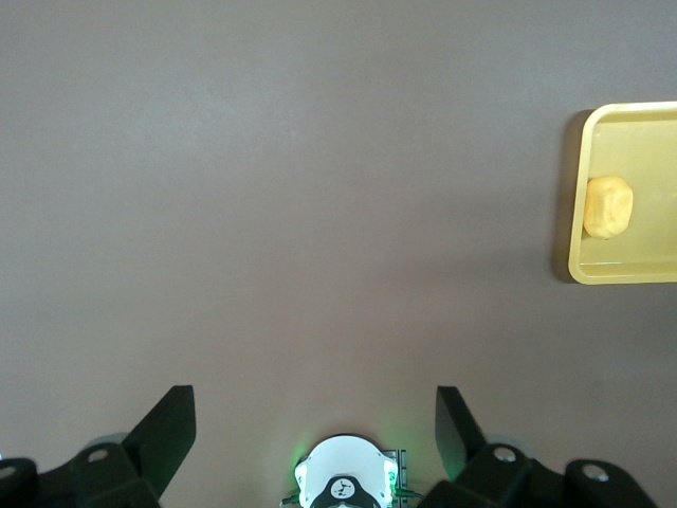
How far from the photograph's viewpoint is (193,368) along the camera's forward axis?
70.7cm

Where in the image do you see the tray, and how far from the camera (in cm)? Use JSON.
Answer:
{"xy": [581, 270], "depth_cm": 62.6}

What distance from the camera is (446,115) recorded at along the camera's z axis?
59.2 cm

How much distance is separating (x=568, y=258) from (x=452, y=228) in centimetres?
18.9

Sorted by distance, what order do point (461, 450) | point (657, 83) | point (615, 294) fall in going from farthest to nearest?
point (615, 294), point (657, 83), point (461, 450)

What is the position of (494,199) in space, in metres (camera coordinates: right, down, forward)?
(0.231, -0.089, 0.619)

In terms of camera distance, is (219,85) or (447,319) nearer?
(219,85)

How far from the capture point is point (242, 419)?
728 millimetres

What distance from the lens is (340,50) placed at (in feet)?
1.887

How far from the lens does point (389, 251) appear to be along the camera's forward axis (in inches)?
25.35

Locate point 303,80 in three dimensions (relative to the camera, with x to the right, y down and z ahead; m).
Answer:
(-0.055, -0.255, 0.587)

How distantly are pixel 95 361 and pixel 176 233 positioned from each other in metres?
0.283

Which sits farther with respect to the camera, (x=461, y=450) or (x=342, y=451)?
(x=342, y=451)

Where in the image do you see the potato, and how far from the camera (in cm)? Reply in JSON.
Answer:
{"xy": [608, 206], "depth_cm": 57.6}

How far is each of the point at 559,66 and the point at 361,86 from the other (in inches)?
10.97

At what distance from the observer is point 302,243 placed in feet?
2.120

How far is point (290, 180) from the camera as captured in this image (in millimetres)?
622

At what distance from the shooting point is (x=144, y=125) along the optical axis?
610 mm

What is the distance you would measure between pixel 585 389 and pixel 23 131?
99.0 centimetres
